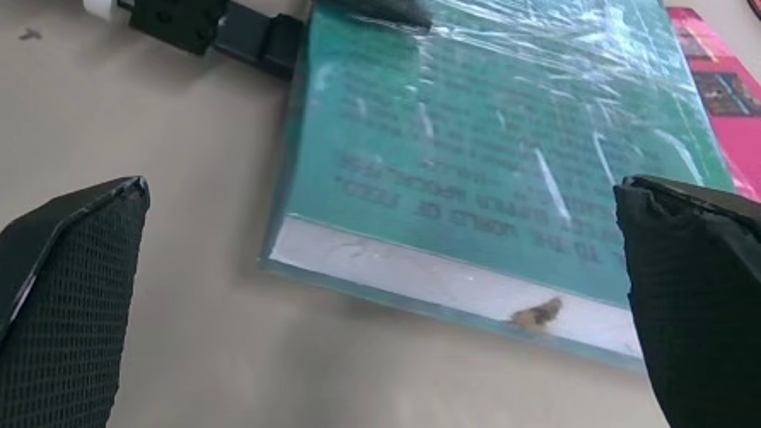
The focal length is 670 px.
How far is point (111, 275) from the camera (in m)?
0.088
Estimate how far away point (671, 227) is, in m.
0.084
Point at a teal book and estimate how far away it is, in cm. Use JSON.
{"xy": [458, 152], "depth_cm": 20.8}
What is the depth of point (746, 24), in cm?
42.5
